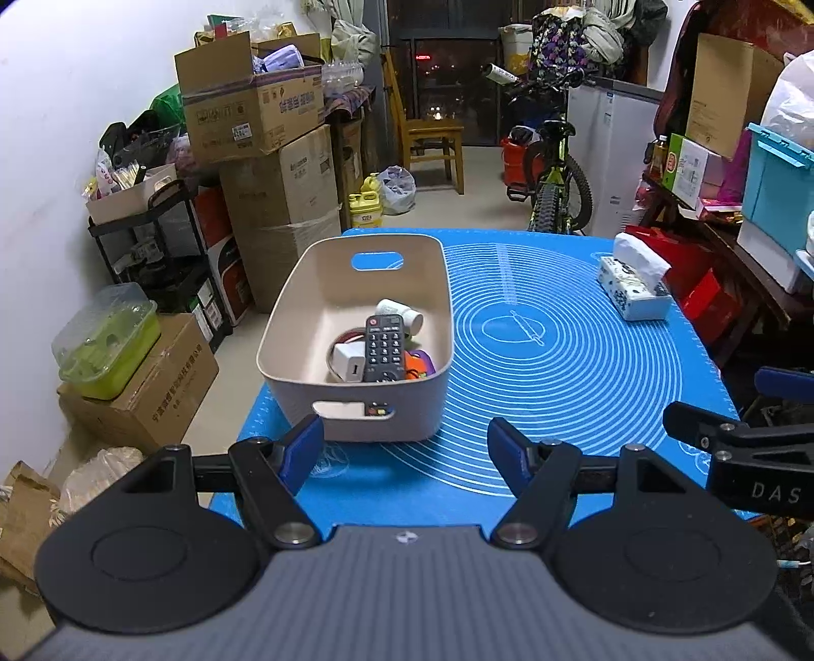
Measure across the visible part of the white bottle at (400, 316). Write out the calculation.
Actual size ~ 6.9 cm
Edge pixels: (378, 303), (420, 328)
Size in the image = sqrt((420 - 378)**2 + (328 - 303)**2) = 49 px
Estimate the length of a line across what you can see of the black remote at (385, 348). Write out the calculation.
Actual size ~ 4.8 cm
Edge pixels: (365, 348), (403, 348)
Size in the image = 403 - 365 = 38 px
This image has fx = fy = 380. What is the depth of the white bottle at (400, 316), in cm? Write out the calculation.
Depth = focal length * actual size / size in the image = 380 * 6.9 / 49 = 53.5 cm
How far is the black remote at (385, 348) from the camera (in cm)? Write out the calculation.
Depth = focal length * actual size / size in the image = 380 * 4.8 / 38 = 48.0 cm
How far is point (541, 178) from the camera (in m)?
1.171
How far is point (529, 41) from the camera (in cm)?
205.6
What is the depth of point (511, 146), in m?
2.201
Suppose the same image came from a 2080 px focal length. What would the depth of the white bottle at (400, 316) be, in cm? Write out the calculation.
Depth = focal length * actual size / size in the image = 2080 * 6.9 / 49 = 292.9 cm
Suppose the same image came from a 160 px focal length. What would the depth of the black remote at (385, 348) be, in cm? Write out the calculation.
Depth = focal length * actual size / size in the image = 160 * 4.8 / 38 = 20.2 cm
